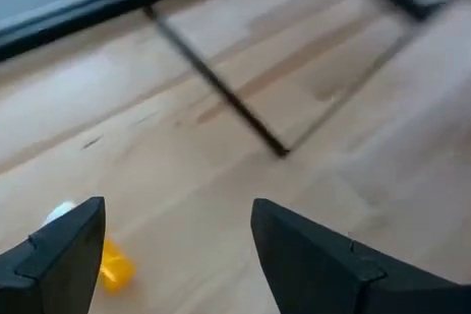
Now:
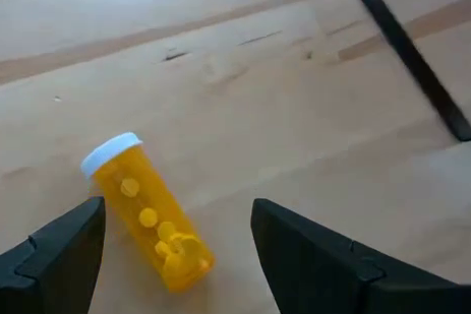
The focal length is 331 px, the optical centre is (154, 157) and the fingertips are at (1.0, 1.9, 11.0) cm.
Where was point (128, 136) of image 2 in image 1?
[67, 204]
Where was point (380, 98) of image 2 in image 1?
[229, 141]
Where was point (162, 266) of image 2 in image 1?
[104, 278]
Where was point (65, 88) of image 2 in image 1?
[21, 180]
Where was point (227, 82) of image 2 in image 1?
[128, 153]
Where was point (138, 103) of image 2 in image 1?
[71, 179]
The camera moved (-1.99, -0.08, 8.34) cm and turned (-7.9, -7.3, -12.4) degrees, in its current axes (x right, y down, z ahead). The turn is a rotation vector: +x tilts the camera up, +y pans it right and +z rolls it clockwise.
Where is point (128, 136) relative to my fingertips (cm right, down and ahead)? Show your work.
Match in image 1: (67, 204)
Lens distortion: small
Without the rotation = (67, 204) rotated by (7.9, 7.3, 12.4) degrees = (108, 143)
Parallax in x = 108 - 128 = -20 px
Pixels from centre = 108 - 154 = -46 px
Depth = (focal length · move right - pixels from centre · move ahead) / parallax = (331 · (-1.99) - (-46) · 8.34) / (-20) = (-658.69 - (-383.64)) / (-20) = -275.05 / (-20) = 13.8 cm
Right of the camera = (x - centre x) · depth / focal length = (128 - 154) · 13.8 / 331 = -1.1 cm
Down from the camera = (y - centre y) · depth / focal length = (136 - 157) · 13.8 / 331 = -0.9 cm
From the fingertips = (right, down, depth) - fingertips = (-1.1, -0.9, 13.8) - (1.0, 1.9, 11.0) = (-2.1, -2.8, 2.8) cm
Between the fingers? no
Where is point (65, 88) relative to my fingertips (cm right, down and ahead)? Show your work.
Match in image 1: (21, 180)
Lens distortion: small
Without the rotation = (21, 180) rotated by (7.9, 7.3, 12.4) degrees = (70, 111)
Parallax in y = 111 - 88 = 23 px
Pixels from centre = 111 - 157 = -46 px
Depth = (focal length · move down - pixels from centre · move ahead) / parallax = (331 · (-0.08) - (-46) · 8.34) / 23 = (-26.48 - (-383.64)) / 23 = 357.16 / 23 = 15.5 cm
Right of the camera = (x - centre x) · depth / focal length = (65 - 154) · 15.5 / 331 = -4.2 cm
Down from the camera = (y - centre y) · depth / focal length = (88 - 157) · 15.5 / 331 = -3.2 cm
From the fingertips = (right, down, depth) - fingertips = (-4.2, -3.2, 15.5) - (1.0, 1.9, 11.0) = (-5.2, -5.1, 4.5) cm
Between the fingers? no
